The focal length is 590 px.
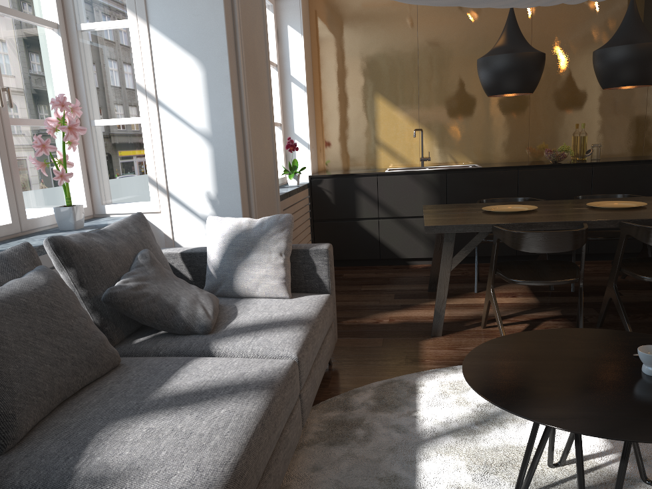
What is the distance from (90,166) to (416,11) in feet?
12.1

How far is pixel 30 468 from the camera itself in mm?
1442

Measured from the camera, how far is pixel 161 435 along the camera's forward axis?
61.8 inches

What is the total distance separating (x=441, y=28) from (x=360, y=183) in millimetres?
1750

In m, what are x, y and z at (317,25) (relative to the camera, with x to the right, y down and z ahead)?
(-0.08, -2.17, 6.03)

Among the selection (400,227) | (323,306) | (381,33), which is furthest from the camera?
(381,33)

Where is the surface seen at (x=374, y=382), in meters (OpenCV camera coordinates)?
(0.24, 0.69, 2.88)

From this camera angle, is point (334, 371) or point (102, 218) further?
point (102, 218)

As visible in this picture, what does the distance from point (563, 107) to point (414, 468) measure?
4734mm

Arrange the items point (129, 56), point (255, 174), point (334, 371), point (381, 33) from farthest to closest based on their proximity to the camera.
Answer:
1. point (129, 56)
2. point (381, 33)
3. point (255, 174)
4. point (334, 371)

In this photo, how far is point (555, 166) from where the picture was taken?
528cm

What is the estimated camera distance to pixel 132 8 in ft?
11.2

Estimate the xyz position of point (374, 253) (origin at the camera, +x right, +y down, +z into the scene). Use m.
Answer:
(0.46, 0.09, 5.63)

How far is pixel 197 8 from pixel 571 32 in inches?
153

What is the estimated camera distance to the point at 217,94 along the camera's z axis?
3425 mm

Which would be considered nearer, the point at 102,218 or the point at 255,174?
the point at 102,218

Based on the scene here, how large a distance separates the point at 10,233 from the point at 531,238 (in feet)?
8.65

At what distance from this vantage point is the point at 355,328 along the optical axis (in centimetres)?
378

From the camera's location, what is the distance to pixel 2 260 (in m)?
2.03

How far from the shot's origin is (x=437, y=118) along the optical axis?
237 inches

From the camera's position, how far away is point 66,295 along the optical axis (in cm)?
201

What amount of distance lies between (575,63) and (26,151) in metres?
44.6

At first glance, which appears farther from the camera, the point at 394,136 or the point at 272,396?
the point at 394,136
